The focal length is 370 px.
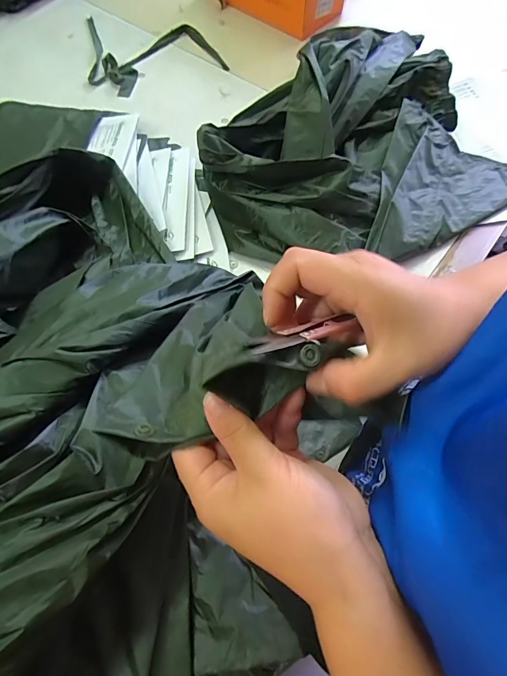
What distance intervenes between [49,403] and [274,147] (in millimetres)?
513

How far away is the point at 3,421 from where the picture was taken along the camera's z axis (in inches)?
12.04

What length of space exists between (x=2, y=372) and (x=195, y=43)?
2.590 ft

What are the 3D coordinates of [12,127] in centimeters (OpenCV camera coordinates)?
(-44.0, -38.4, 67.2)

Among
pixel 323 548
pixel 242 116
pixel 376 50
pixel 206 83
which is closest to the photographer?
pixel 323 548

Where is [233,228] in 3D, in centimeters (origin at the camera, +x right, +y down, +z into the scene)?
(-3.1, -16.6, 56.1)

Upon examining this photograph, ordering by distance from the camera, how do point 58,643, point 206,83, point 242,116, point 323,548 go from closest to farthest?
point 323,548 < point 58,643 < point 242,116 < point 206,83

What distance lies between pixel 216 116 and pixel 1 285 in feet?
1.664

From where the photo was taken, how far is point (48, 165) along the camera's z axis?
19.08 inches

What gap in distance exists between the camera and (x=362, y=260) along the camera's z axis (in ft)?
0.625

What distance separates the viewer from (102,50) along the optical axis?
0.760 m

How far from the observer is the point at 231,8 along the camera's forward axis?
2.605ft

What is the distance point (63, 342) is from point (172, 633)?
1.001ft

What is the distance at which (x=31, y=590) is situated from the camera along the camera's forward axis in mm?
253

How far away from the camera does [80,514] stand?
29.1 centimetres

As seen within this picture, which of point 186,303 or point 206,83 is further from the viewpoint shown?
point 206,83

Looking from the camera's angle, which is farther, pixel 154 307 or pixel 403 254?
pixel 403 254

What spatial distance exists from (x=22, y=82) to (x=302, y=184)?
623 mm

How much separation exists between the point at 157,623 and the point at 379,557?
292 mm

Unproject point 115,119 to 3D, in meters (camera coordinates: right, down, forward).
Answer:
(-0.244, -0.386, 0.648)

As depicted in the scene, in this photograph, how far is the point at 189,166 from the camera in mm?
609

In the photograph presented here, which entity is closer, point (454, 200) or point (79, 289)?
point (79, 289)

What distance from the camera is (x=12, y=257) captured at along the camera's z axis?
43.7 cm
